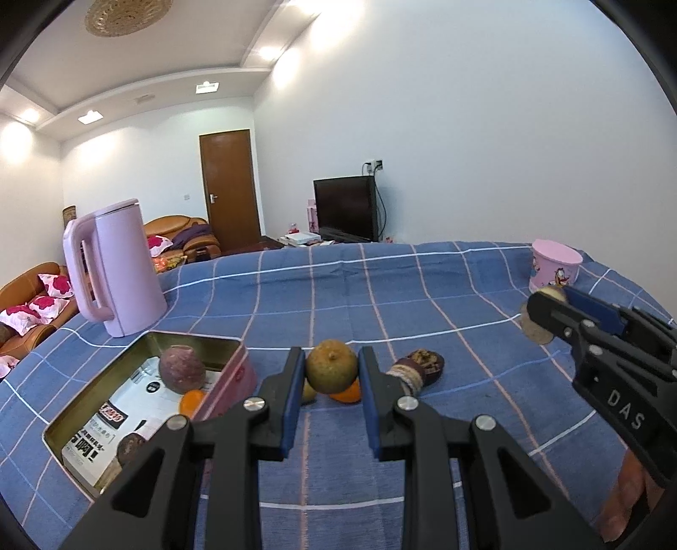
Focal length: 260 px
<question>Estimate depth: the point at (171, 294).</question>
<answer>~43.4 cm.</answer>
<question>From the camera, how far is the point at (278, 216)?</question>
<answer>~356.3 cm.</answer>
<question>Please tell me the depth of the point at (503, 319) as seen from the camera.</question>
<answer>~29.0 cm.</answer>
<question>Quick one: depth of the point at (251, 325)?</question>
<answer>~34.2 cm.</answer>
<question>What distance separates the point at (503, 319) from the point at (278, 216)?</question>
<answer>~358.9 cm.</answer>
